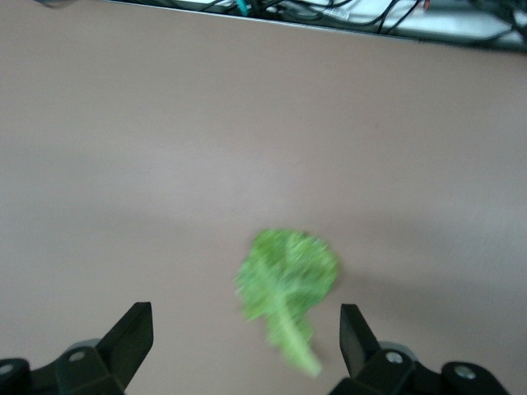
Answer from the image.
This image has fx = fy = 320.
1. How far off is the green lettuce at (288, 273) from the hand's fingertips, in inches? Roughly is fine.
9 inches
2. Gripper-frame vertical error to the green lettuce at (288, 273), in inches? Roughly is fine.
down 2 inches
